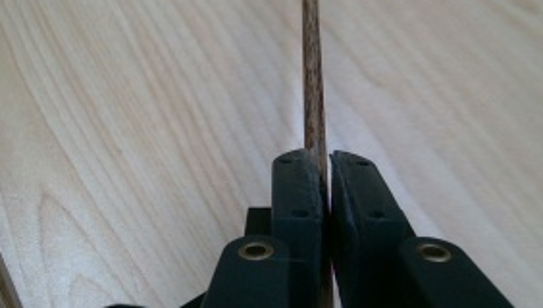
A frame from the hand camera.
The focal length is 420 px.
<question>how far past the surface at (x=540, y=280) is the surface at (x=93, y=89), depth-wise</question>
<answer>approximately 2.3 centimeters</answer>
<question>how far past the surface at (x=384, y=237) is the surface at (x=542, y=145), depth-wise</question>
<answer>approximately 8.8 centimeters</answer>
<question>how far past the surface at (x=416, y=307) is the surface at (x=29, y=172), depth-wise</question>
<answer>approximately 8.2 centimeters</answer>
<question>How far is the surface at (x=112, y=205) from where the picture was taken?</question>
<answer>approximately 14.1 centimeters</answer>
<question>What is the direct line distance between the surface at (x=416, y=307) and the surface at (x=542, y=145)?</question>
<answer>approximately 13.4 centimeters</answer>
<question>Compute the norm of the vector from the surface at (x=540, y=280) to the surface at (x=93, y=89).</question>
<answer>approximately 17.5 centimeters</answer>
